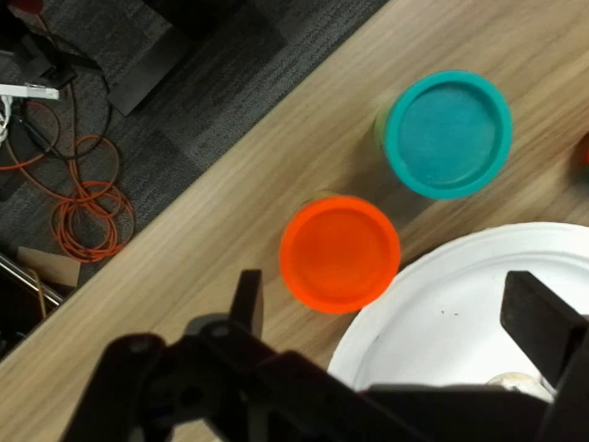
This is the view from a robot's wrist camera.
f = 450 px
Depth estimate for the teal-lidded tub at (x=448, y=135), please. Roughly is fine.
It's roughly 18 cm from the lens.

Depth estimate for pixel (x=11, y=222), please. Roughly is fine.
It's roughly 132 cm from the lens.

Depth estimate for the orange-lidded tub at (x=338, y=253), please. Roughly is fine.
It's roughly 19 cm from the lens.

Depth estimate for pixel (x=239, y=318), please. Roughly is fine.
It's roughly 12 cm from the lens.

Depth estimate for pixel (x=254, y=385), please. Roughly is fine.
It's roughly 9 cm from the lens.

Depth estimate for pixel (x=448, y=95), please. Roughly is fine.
It's roughly 18 cm from the lens.

